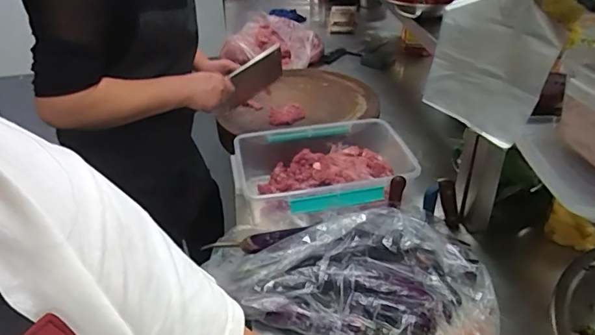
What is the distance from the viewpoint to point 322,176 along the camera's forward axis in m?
1.013

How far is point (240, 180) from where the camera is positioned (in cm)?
98.6

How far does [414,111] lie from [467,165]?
0.406m

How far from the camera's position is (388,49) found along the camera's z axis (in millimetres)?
2011

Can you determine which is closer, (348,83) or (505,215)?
(505,215)

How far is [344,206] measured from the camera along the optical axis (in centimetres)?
94.0

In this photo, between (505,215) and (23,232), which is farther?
(505,215)

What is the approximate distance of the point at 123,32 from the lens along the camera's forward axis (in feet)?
2.967

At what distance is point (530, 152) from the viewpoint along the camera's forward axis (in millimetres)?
685

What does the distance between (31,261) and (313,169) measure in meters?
0.839

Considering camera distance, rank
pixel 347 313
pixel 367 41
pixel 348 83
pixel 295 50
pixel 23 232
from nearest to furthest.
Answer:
pixel 23 232
pixel 347 313
pixel 348 83
pixel 295 50
pixel 367 41

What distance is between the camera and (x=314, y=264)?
0.832 m

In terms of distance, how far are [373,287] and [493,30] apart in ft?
1.532

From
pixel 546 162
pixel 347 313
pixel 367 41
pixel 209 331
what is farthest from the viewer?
pixel 367 41

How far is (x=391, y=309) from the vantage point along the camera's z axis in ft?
2.615

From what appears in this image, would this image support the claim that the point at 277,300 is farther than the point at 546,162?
Yes

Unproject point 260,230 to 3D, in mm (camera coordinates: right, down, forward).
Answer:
(-75, 126, 956)

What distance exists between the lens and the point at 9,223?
8.11 inches

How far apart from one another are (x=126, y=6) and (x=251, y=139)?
39.9cm

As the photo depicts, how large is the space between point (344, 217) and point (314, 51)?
1.056 m

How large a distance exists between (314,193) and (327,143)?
26.2 cm

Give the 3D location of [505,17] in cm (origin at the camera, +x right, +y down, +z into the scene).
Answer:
(32.9, -23.8, 75.5)

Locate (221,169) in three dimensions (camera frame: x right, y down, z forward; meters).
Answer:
(-0.267, 0.006, 1.680)
